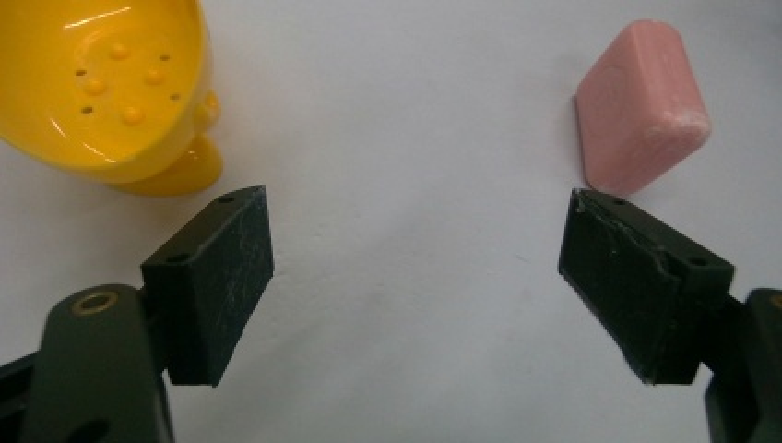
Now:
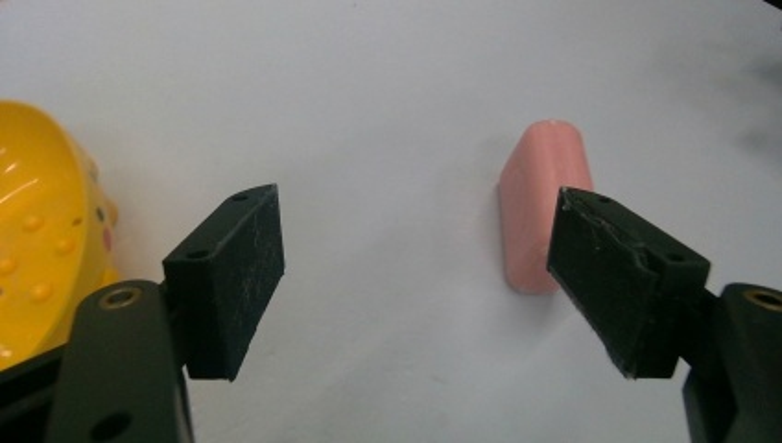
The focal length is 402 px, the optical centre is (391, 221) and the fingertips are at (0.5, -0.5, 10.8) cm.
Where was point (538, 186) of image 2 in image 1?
[633, 85]
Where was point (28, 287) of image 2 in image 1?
[119, 107]
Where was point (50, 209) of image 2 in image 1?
[137, 41]
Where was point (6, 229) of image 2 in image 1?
[93, 52]
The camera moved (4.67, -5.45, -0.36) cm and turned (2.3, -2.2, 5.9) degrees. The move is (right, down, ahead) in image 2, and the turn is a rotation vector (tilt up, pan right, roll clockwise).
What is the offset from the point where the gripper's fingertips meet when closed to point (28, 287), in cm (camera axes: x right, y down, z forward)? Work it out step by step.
In image 1: (119, 107)
Lens distortion: small
With the camera's turn undone = (119, 107) rotated by (-2.3, 2.2, -5.9) degrees = (134, 154)
Disparity in y = 154 - 287 = -133 px
Pixels from centre = 154 - 221 = -67 px
Depth = (focal length * move down - pixels from centre * move ahead) / disparity = (402 * (-5.45) - (-67) * (-0.36)) / (-133) = (-2190.9 - 24.12) / (-133) = -2215.02 / (-133) = 16.7 cm
Right of the camera ≈ -15.3 cm
Down from the camera ≈ 2.7 cm
From the fingertips = (right, down, depth) - fingertips = (-15.3, 2.7, 16.7) - (0.5, -0.5, 10.8) = (-15.8, 3.2, 5.9) cm
Between the fingers? no
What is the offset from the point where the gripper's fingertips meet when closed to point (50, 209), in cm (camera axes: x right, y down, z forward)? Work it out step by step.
In image 1: (137, 41)
Lens distortion: small
With the camera's turn undone = (137, 41) rotated by (-2.3, 2.2, -5.9) degrees = (146, 89)
Disparity in y = 89 - 209 = -120 px
Pixels from centre = 89 - 221 = -132 px
Depth = (focal length * move down - pixels from centre * move ahead) / disparity = (402 * (-5.45) - (-132) * (-0.36)) / (-120) = (-2190.9 - 47.52) / (-120) = -2238.42 / (-120) = 18.7 cm
Right of the camera = (x - centre x) * depth / focal length = (50 - 391) * 18.7 / 402 = -15.9 cm
Down from the camera = (y - centre y) * depth / focal length = (209 - 221) * 18.7 / 402 = -0.6 cm
From the fingertips = (right, down, depth) - fingertips = (-15.9, -0.6, 18.7) - (0.5, -0.5, 10.8) = (-16.4, -0.1, 7.9) cm
Between the fingers? no
